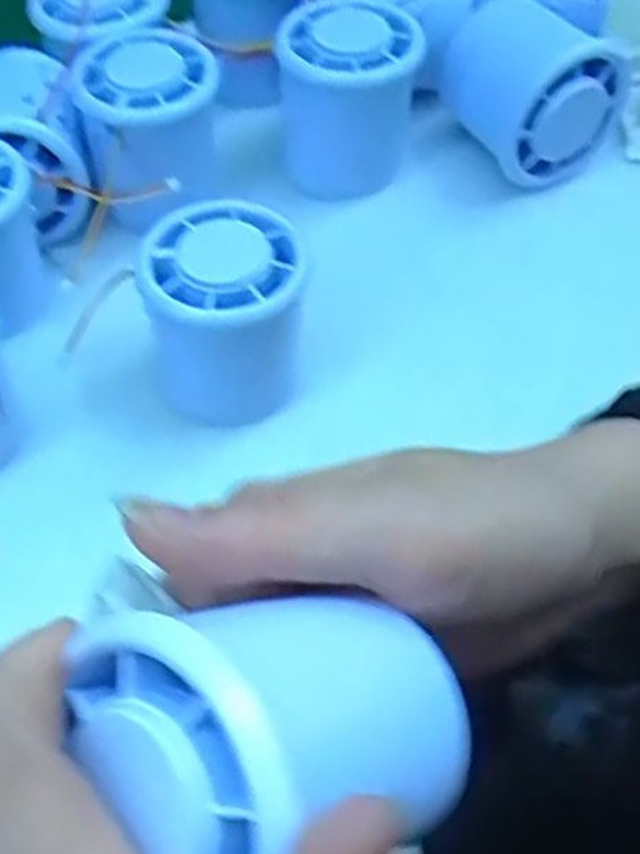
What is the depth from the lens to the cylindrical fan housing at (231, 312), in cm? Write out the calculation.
Edge pixels: (221, 200), (219, 426)
Real size parallel to the image plane ≈ 7.8 cm
Size in the image = sqrt((221 - 219)^2 + (426 - 200)^2) = 226 px
Focal length ≈ 920 px
Depth = focal length * real size / size in the image = 920 * 7.8 / 226 = 31.8 cm
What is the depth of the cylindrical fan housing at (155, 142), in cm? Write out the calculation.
Edge pixels: (145, 28), (145, 230)
Real size parallel to the image plane ≈ 8.0 cm
Size in the image = 230 - 28 = 202 px
Depth = focal length * real size / size in the image = 920 * 8.0 / 202 = 36.4 cm
